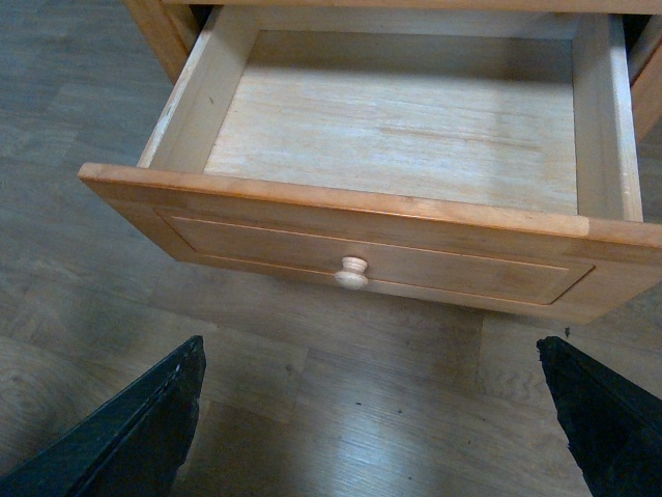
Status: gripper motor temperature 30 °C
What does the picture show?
An open, empty wooden drawer with a round knob above a wood-look floor, with two dark gripper fingers at the bottom edge.
Looking at this photo, what's the depth of the drawer near column 394, row 136?
384 millimeters.
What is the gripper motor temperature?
The gripper motor temperature is 30 °C.
How far away from the viewer does the surface at column 2, row 128 sit?
910 millimeters.
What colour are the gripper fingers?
Black
